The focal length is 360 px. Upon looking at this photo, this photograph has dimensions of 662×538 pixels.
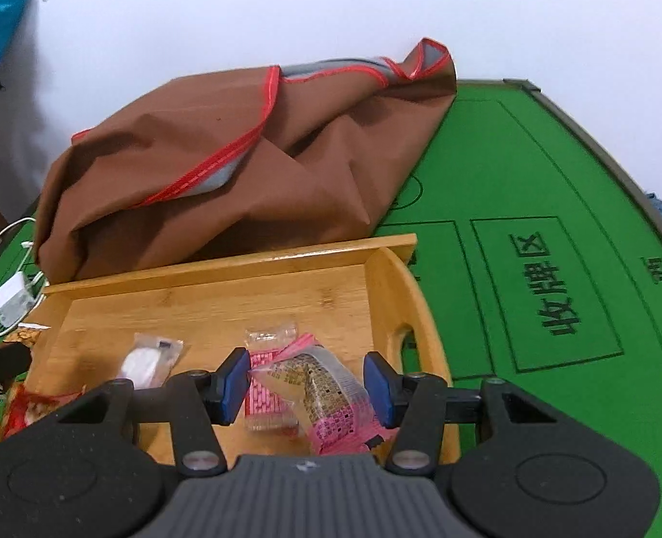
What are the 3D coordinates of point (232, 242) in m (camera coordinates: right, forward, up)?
(-0.078, 0.280, 0.021)

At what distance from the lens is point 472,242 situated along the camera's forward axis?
0.298m

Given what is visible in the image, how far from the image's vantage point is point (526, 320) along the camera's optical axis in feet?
0.774

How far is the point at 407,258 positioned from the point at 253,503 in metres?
0.246

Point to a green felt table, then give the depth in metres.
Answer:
[529,194], 0.334 metres

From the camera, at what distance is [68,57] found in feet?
1.766

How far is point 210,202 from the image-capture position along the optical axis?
26.0 cm

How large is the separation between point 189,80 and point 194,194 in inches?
9.51

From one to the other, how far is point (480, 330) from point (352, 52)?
559 millimetres

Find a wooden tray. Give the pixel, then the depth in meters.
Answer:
(389, 272), 0.245 meters

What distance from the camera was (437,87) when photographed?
1.637ft

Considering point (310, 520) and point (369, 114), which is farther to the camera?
point (369, 114)

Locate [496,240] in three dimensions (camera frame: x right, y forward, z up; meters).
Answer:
(0.147, 0.296, 0.025)

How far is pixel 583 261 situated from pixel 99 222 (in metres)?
0.425

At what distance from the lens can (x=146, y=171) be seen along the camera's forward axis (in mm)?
259

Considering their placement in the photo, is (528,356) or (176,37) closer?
(528,356)

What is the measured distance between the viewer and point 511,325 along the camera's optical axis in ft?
0.773

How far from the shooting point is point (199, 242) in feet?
0.901

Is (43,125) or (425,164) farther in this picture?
(43,125)
